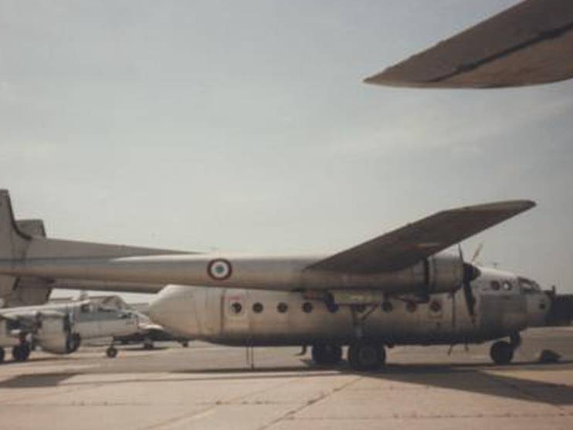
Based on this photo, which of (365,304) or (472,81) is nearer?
(472,81)

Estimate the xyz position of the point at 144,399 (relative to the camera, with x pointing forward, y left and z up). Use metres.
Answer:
(11.74, 2.79, -3.62)

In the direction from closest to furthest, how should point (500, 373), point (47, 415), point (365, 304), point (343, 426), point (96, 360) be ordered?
point (343, 426)
point (47, 415)
point (500, 373)
point (365, 304)
point (96, 360)

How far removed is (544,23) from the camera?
5.02 metres

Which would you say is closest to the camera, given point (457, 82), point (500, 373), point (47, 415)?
point (457, 82)

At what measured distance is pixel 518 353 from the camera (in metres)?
27.5

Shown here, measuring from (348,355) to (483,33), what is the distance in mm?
14404

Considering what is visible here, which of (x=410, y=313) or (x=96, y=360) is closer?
(x=410, y=313)

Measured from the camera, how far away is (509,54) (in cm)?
535

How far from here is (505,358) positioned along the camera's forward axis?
1994 centimetres

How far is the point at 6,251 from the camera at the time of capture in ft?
59.6

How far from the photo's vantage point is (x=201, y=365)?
22725 millimetres

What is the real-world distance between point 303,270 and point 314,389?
610 cm

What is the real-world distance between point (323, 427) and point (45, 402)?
625cm

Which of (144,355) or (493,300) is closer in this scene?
(493,300)

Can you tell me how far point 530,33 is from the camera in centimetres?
513

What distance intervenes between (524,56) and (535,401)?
22.0 ft

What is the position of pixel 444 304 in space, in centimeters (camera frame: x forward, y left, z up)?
(2002, -512, -292)

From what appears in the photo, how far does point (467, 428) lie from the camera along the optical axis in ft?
25.4

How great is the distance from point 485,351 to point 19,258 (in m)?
22.9

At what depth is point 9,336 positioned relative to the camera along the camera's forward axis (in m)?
29.4

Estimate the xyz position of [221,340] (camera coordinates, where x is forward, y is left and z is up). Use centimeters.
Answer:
(2021, 219, -420)

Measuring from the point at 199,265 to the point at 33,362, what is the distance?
50.7 feet
